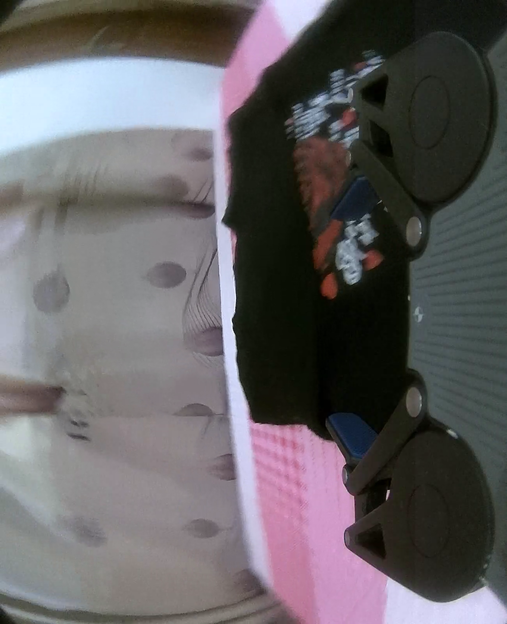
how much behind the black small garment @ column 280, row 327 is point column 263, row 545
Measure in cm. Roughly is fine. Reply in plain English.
Around 9 centimeters deeper.
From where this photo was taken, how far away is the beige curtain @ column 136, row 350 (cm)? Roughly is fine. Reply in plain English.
Looks like 48 centimeters.
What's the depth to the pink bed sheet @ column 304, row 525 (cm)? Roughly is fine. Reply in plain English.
Approximately 29 centimeters.
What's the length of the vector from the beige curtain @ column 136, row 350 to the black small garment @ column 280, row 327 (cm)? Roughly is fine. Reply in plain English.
30 centimeters or so.
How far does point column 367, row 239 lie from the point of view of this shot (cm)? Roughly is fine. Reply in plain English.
Estimated at 20 centimeters.
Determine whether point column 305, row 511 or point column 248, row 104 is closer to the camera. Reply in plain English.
Point column 305, row 511 is nearer the lens.
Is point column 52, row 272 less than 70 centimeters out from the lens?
yes
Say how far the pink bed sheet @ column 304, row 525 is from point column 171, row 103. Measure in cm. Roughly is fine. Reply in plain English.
I get 96 centimeters.
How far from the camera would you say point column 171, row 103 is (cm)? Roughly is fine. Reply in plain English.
The camera is 61 centimeters from point column 171, row 103.
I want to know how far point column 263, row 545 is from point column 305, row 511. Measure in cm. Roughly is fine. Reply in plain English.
It comes to 22 centimeters.
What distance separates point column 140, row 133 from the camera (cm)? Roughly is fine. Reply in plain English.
Point column 140, row 133 sits about 55 centimeters away.
